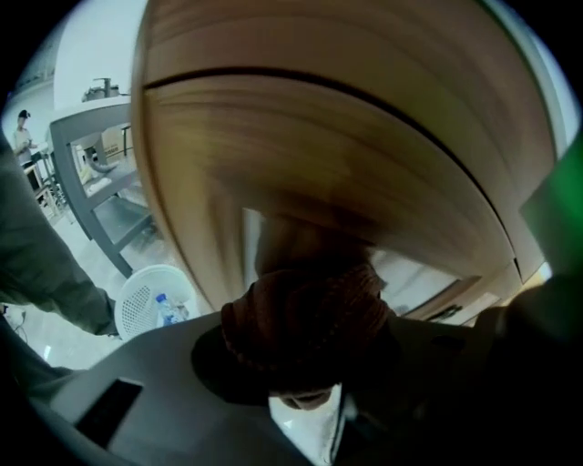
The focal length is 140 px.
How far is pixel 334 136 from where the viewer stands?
52mm

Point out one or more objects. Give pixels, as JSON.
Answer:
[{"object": "brown cloth", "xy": [304, 313]}, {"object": "wooden cabinet door", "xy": [346, 155]}]

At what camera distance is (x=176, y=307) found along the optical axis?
16.20 inches

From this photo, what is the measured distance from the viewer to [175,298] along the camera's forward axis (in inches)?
16.23

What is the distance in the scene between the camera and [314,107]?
0.153 feet

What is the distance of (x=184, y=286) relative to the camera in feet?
1.321
